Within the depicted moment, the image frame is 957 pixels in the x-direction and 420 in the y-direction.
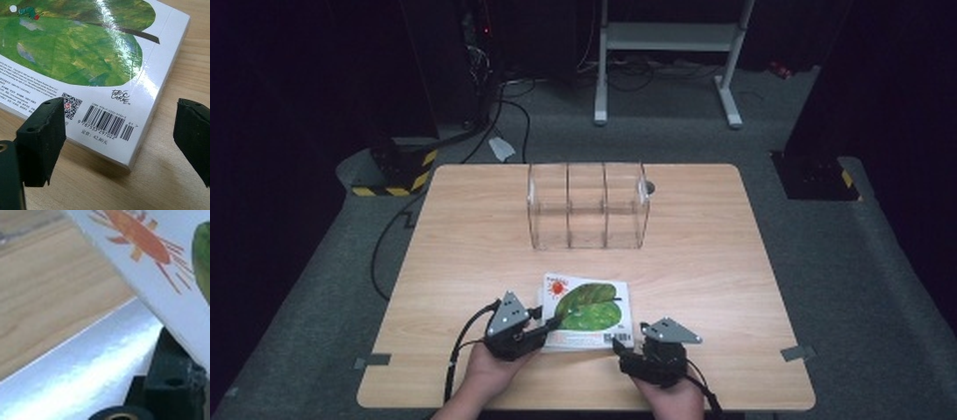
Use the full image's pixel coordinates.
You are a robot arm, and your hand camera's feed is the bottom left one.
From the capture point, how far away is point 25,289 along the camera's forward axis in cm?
24.0

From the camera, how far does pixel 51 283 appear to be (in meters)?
0.24

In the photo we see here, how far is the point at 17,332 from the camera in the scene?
0.22 metres

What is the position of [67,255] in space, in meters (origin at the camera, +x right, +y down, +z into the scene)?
(-0.019, -0.033, 0.260)

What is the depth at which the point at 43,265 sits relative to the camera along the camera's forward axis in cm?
25.4

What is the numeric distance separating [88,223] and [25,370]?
3.94 inches

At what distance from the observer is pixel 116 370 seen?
18.6 cm

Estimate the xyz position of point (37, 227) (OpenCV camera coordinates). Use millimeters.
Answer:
(-38, -52, 281)

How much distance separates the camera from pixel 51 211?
0.29m

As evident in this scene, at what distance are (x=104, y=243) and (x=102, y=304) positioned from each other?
0.417 ft

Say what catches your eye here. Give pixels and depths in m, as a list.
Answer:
- white page (75,388): 0.181 m

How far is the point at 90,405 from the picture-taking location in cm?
17.4

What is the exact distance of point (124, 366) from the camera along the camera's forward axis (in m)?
0.19

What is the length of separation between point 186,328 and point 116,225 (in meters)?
0.04
